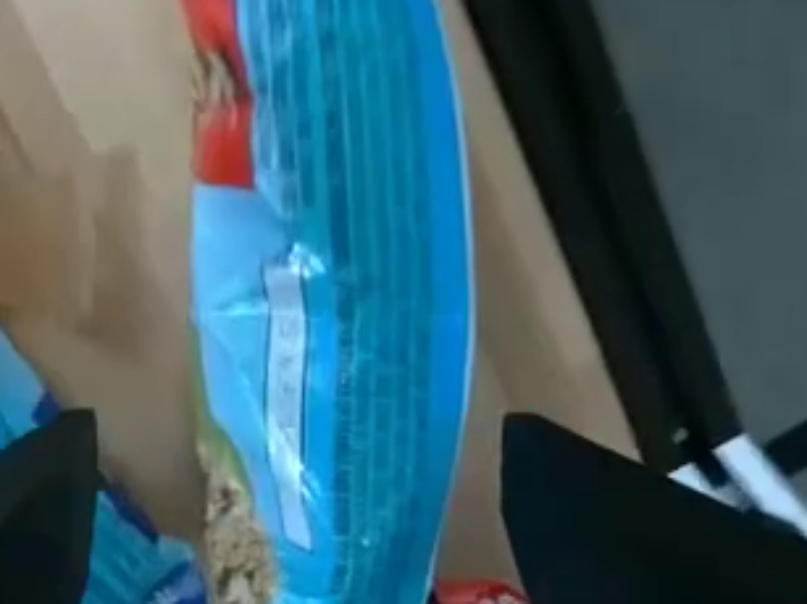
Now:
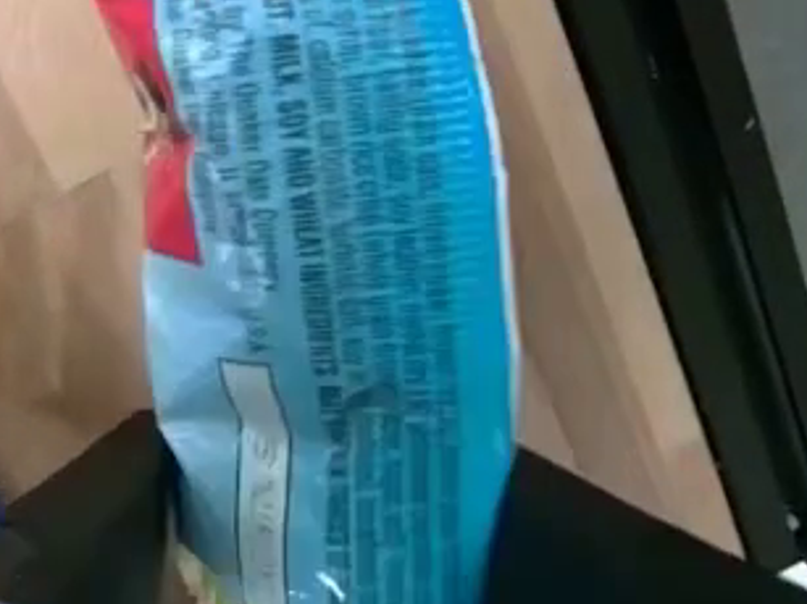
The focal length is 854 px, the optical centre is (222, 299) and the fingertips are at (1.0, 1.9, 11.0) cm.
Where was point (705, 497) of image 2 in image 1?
[605, 405]
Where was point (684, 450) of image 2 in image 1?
[587, 367]
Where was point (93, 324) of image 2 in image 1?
[117, 262]
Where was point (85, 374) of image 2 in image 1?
[110, 306]
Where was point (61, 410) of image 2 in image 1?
[93, 334]
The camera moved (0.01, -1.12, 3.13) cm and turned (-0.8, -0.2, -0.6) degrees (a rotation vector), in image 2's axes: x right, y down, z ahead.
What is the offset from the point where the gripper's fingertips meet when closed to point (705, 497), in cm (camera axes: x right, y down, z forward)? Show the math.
In image 1: (605, 405)
Lens distortion: small
With the camera's turn undone = (605, 405) rotated by (0.8, 0.2, 0.6) degrees = (607, 397)
Shift in y = 397 − 497 = -100 px
Pixels from centre = 397 − 299 = 98 px
Depth = (focal length × move down − pixels from centre × move ahead) ÷ shift = (854 × (-1.12) − 98 × 3.13) ÷ (-100) = (-956.48 − 306.74) ÷ (-100) = -1263.22 ÷ (-100) = 12.6 cm
Right of the camera = (x − centre x) × depth ÷ focal length = (705 − 222) × 12.6 ÷ 854 = 7.1 cm
Down from the camera = (y − centre y) × depth ÷ focal length = (497 − 299) × 12.6 ÷ 854 = 2.9 cm
From the fingertips = (right, down, depth) − fingertips = (7.1, 2.9, 12.6) − (1.0, 1.9, 11.0) = (6.1, 1.0, 1.6) cm
If I closed now, would that point be between the fingertips? no
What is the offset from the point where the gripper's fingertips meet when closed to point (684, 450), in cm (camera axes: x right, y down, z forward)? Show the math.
In image 1: (587, 367)
Lens distortion: small
With the camera's turn undone = (587, 367) rotated by (0.8, 0.2, 0.6) degrees = (589, 359)
Shift in x = 589 − 684 = -95 px
Pixels from centre = 589 − 222 = 367 px
Depth = (focal length × move right − pixels from centre × move ahead) ÷ shift = (854 × 0.01 − 367 × 3.13) ÷ (-95) = (8.54 − 1148.71) ÷ (-95) = -1140.17 ÷ (-95) = 12.0 cm
Right of the camera = (x − centre x) × depth ÷ focal length = (684 − 222) × 12.0 ÷ 854 = 6.5 cm
Down from the camera = (y − centre y) × depth ÷ focal length = (450 − 299) × 12.0 ÷ 854 = 2.1 cm
From the fingertips = (right, down, depth) − fingertips = (6.5, 2.1, 12.0) − (1.0, 1.9, 11.0) = (5.5, 0.2, 1.0) cm
If I closed now, would that point be between the fingertips? no
